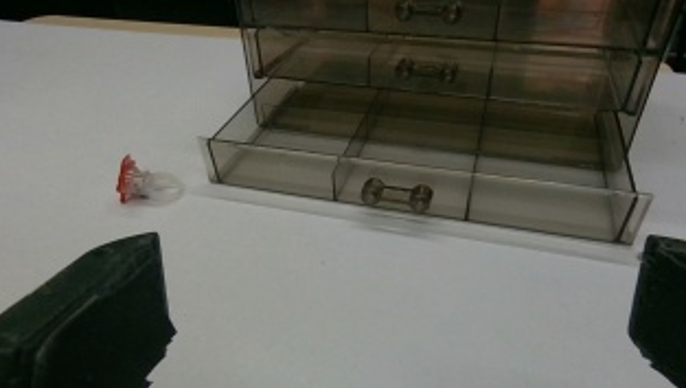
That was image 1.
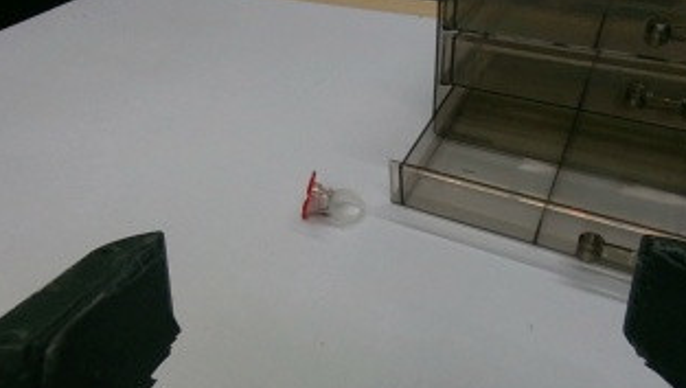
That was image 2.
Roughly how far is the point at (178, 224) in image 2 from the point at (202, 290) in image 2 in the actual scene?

5.3 centimetres

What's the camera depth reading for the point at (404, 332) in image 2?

20.1 centimetres

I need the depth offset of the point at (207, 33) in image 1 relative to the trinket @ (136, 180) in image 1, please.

34.8 centimetres

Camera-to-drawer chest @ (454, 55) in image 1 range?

26.9 centimetres

